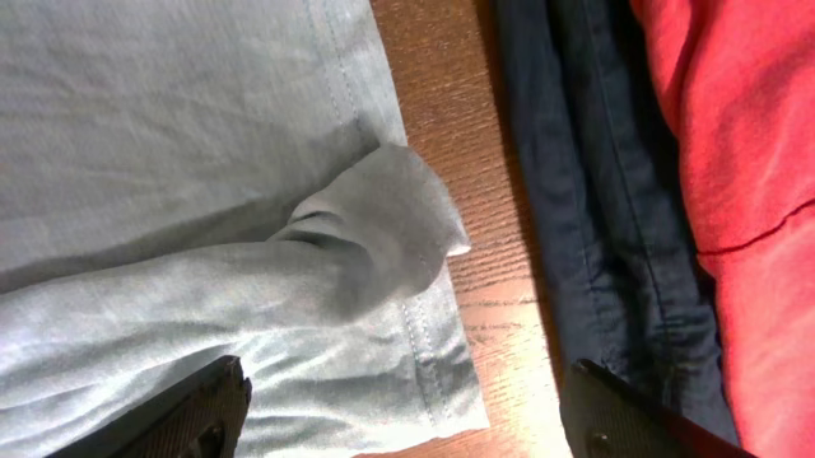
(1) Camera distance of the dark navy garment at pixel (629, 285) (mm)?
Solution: 154
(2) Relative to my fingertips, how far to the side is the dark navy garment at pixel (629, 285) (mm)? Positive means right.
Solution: 84
